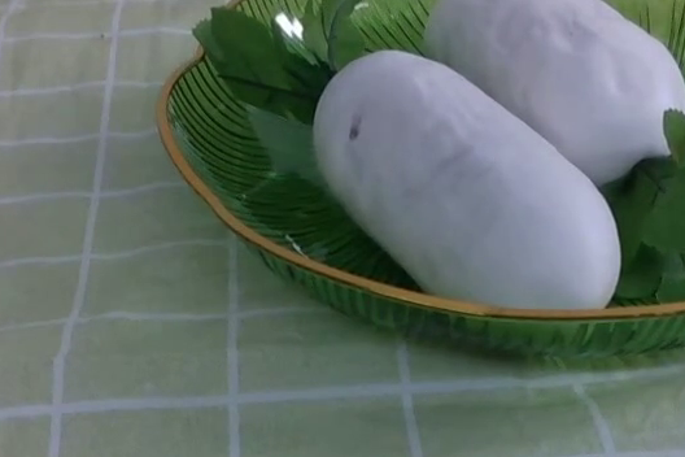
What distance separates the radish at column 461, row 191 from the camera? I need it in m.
Its depth is about 0.317 metres.
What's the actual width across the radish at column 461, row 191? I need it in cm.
Around 5.3 centimetres, I'd say.
